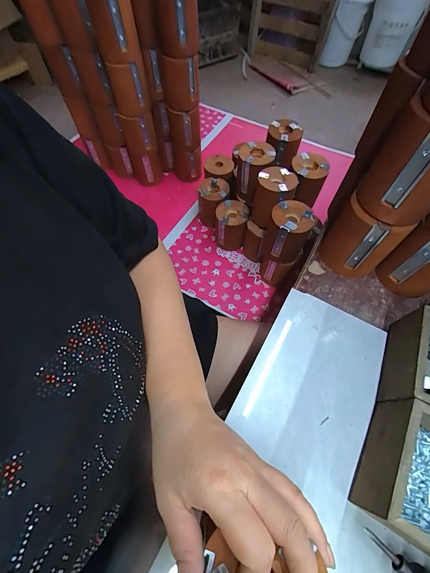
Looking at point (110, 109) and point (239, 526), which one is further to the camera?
point (110, 109)

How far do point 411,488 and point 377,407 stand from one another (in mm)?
69

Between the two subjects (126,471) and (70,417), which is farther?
(126,471)

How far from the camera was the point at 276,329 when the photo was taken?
331 mm

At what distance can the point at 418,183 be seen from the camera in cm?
25.9

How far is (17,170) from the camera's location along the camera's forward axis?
15.6 cm

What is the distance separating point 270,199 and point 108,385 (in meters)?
0.463

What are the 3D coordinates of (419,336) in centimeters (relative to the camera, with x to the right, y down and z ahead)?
(20.9, 5.1, 27.1)

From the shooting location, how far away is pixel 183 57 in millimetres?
545

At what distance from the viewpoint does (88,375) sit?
0.563 ft

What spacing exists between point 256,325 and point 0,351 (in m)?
0.387

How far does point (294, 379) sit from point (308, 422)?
0.044 meters

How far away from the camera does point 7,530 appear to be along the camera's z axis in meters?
0.134

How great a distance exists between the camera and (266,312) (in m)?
0.608

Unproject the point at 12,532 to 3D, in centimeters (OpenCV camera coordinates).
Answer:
(-10.3, 12.5, 13.6)

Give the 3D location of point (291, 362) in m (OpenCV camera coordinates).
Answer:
(0.090, 0.089, 0.310)

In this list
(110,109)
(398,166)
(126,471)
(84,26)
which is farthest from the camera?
(110,109)

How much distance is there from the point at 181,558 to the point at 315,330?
251 mm

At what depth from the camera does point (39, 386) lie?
0.489ft

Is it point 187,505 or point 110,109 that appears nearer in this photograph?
point 187,505

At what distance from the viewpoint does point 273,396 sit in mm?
294

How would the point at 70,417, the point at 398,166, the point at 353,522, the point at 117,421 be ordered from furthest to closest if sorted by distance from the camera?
the point at 398,166
the point at 353,522
the point at 117,421
the point at 70,417

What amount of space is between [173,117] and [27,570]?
2.551 feet
